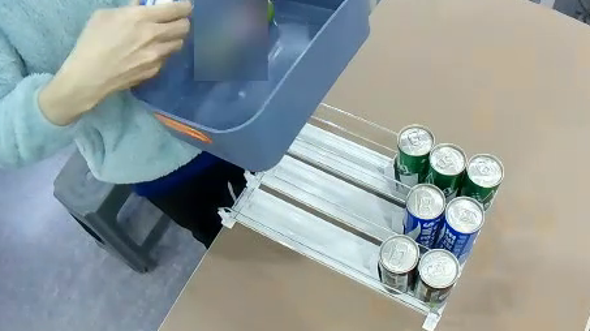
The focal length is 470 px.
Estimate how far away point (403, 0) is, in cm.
94.0
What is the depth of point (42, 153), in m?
0.462
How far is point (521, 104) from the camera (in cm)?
81.6
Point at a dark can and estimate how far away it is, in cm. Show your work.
Location: (397, 252)
Edges: (379, 259), (415, 266)
Size in the image = √((415 − 379)² + (266 − 259)²) = 37 px
Real size ≈ 4.6 cm
Distance from the camera = focal length × real size ÷ size in the image = 470 × 4.6 ÷ 37 = 58.4 cm
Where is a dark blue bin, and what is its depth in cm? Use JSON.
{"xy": [233, 110], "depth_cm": 57.9}
